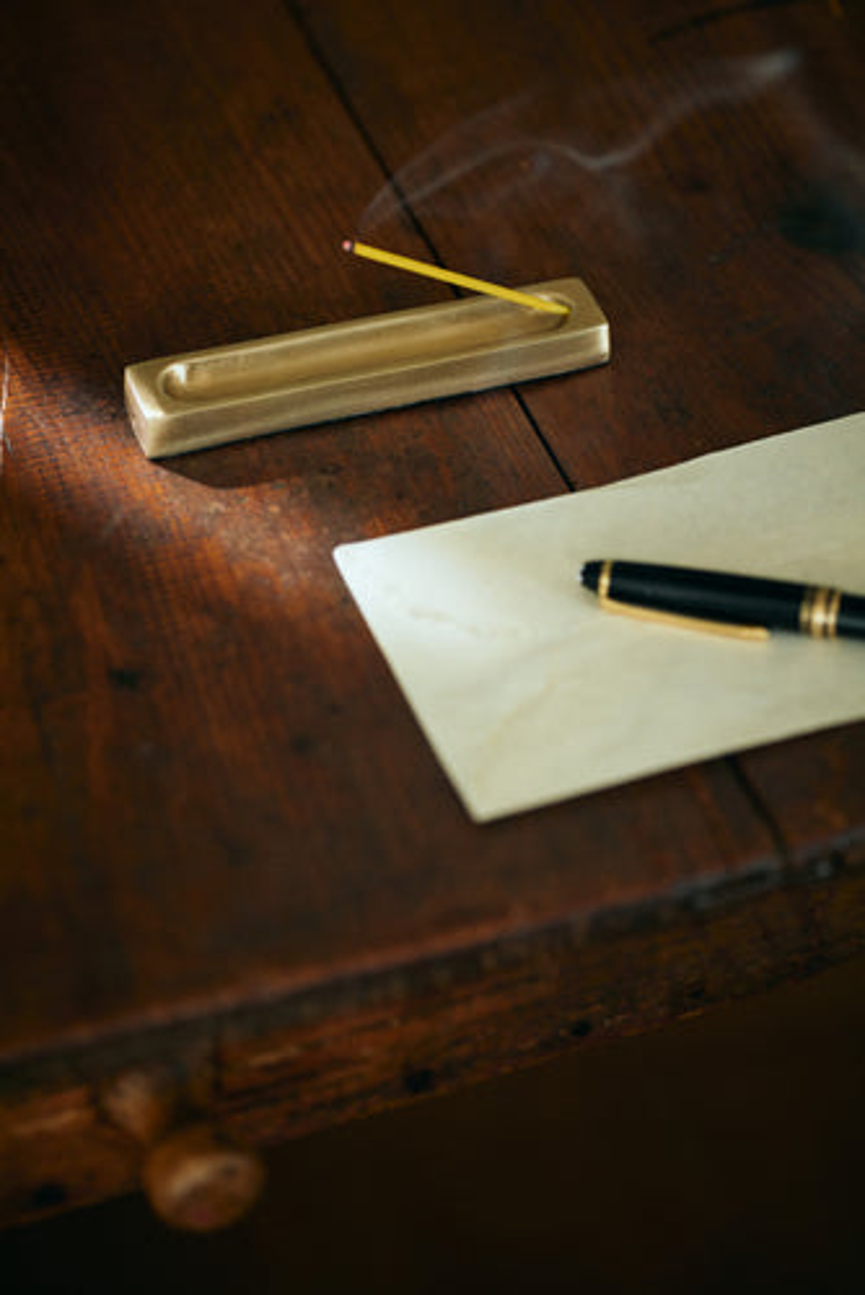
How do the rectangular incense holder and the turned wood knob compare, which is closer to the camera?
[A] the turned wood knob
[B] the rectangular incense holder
[A] the turned wood knob

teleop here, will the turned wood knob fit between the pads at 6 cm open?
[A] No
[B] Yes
[B] Yes

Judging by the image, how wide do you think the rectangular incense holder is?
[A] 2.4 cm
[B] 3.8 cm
[A] 2.4 cm

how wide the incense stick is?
0.3 cm

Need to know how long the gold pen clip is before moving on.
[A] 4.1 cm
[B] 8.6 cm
[A] 4.1 cm

